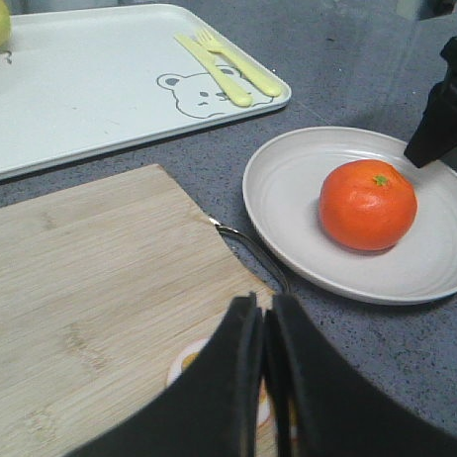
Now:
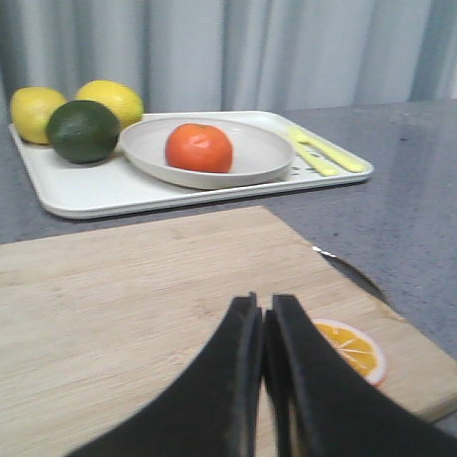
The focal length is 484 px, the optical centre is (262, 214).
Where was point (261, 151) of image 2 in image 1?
[162, 71]
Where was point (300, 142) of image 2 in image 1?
[210, 52]
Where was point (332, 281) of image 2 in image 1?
[231, 276]
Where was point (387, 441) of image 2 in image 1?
on the gripper
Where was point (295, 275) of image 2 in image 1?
[189, 272]
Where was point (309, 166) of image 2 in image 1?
[219, 90]
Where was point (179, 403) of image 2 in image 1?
on the gripper
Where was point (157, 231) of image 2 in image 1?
[22, 220]
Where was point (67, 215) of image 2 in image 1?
out of view
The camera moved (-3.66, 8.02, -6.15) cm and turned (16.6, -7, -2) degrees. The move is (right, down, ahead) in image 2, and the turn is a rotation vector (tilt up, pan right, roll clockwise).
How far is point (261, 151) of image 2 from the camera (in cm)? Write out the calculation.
Same point in image 1: (162, 71)
Lens distortion: small
Corrected for the turn = (162, 71) rotated by (-16.6, 7, 2) degrees = (228, 214)
Parallax in y = 214 - 151 = 63 px
Pixels from centre = 214 - 214 = 0 px
Depth = (focal length × move down - pixels from centre × move ahead) / parallax = (484 × 8.02 - 0 × (-6.15)) / 63 = (3881.68 - 0) / 63 = 3881.68 / 63 = 61.6 cm
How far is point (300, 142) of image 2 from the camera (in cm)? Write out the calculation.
Same point in image 1: (210, 52)
Lens distortion: small
Corrected for the turn = (210, 52) rotated by (-16.6, 7, 2) degrees = (274, 198)
Parallax in y = 198 - 142 = 56 px
Pixels from centre = 198 - 214 = -16 px
Depth = (focal length × move down - pixels from centre × move ahead) / parallax = (484 × 8.02 - (-16) × (-6.15)) / 56 = (3881.68 - 98.4) / 56 = 3783.28 / 56 = 67.6 cm
